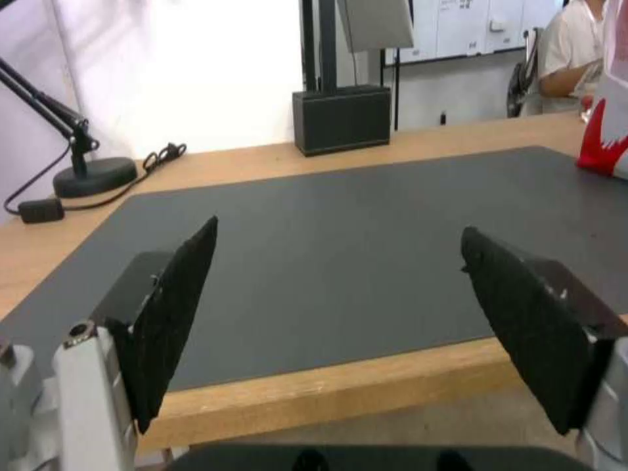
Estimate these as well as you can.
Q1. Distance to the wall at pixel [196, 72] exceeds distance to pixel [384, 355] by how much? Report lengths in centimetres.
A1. around 52.7 centimetres

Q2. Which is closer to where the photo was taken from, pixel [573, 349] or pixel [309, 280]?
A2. pixel [573, 349]

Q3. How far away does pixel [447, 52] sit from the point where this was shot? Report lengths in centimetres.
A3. around 287.5 centimetres

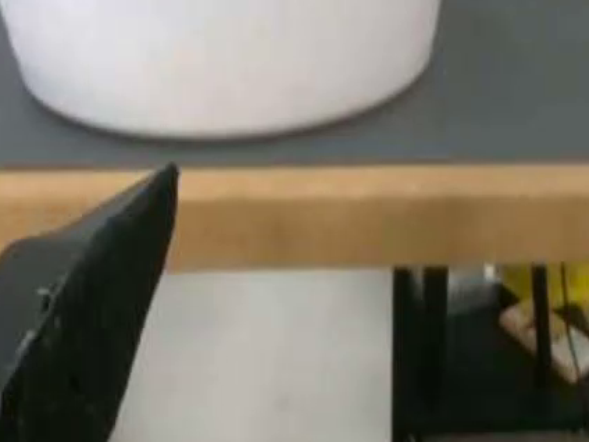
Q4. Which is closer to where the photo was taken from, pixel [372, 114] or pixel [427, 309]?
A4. pixel [372, 114]

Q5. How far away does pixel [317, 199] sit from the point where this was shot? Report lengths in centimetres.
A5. around 24.4 centimetres

